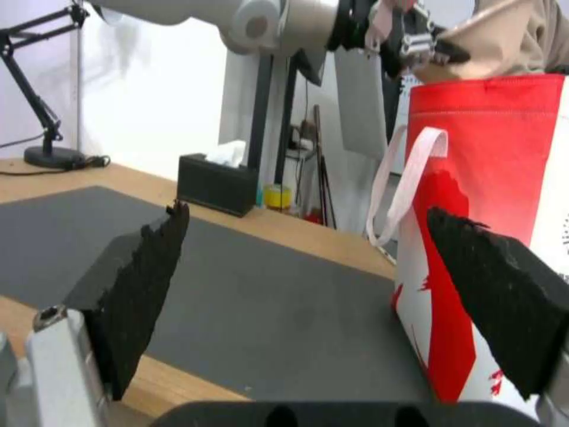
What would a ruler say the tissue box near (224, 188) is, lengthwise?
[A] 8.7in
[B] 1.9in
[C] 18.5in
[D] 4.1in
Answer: [A]
